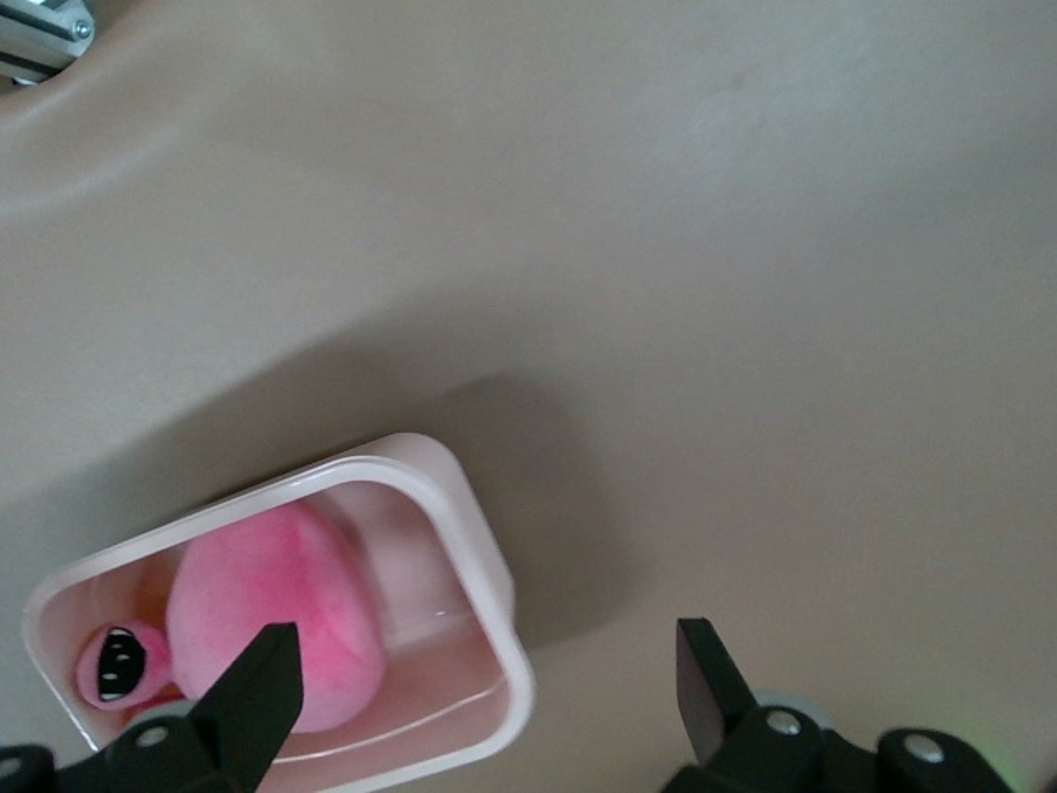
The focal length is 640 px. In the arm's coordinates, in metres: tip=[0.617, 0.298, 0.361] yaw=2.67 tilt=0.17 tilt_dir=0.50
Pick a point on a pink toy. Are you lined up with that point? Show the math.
Pink toy: pixel (281, 565)
Spot straight below the gripper: (559, 357)
Gap right in the image ≈ -0.185 m
Gap up in the image ≈ -0.122 m
Image right, in the arm's axes = (cos(yaw), sin(yaw)) = (cos(2.67), sin(2.67)) = (-0.891, 0.454)
Image up, in the arm's axes = (-sin(yaw), cos(yaw)) = (-0.454, -0.891)
Move = gap right × image right + gap up × image up = -0.185 × (-0.891, 0.454) + (-0.122) × (-0.454, -0.891) = (0.220, 0.025) m
Goal = tip + move = (0.617, 0.298) + (0.220, 0.025) = (0.837, 0.323) m
Length of the move = √(0.220² + 0.025²) = 0.221 m
Lined up (within 0.02 m)? 0.221 ≥ 0.02, so no
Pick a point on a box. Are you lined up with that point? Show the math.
Box: pixel (453, 701)
Spot straight below the gripper: (559, 357)
Gap right in the image ≈ -0.075 m
Gap up in the image ≈ -0.251 m
Image right, in the arm's axes = (cos(yaw), sin(yaw)) = (cos(2.67), sin(2.67)) = (-0.891, 0.454)
Image up, in the arm's axes = (-sin(yaw), cos(yaw)) = (-0.454, -0.891)
Move = gap right × image right + gap up × image up = -0.075 × (-0.891, 0.454) + (-0.251) × (-0.454, -0.891) = (0.181, 0.190) m
Goal = tip + move = (0.617, 0.298) + (0.181, 0.190) = (0.798, 0.488) m
Length of the move = √(0.181² + 0.190²) = 0.262 m
Lined up (within 0.02 m)? 0.262 ≥ 0.02, so no
